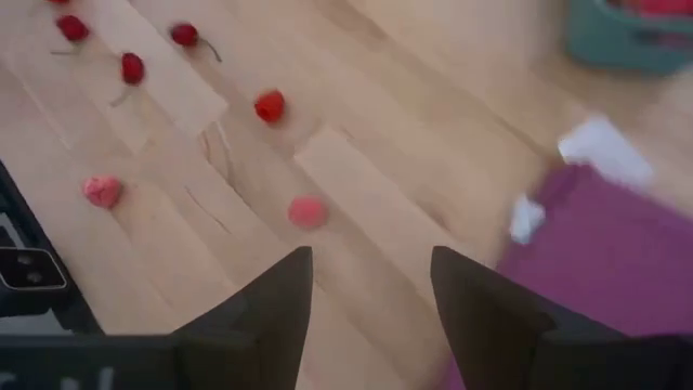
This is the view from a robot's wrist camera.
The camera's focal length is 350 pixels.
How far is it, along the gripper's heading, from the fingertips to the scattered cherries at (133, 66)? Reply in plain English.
The scattered cherries at (133, 66) is 0.259 metres ahead.
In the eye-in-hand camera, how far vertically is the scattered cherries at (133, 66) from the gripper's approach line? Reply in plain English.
0.055 metres up relative to the gripper axis.
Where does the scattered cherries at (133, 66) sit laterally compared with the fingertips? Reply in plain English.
Something like 0.211 metres left.
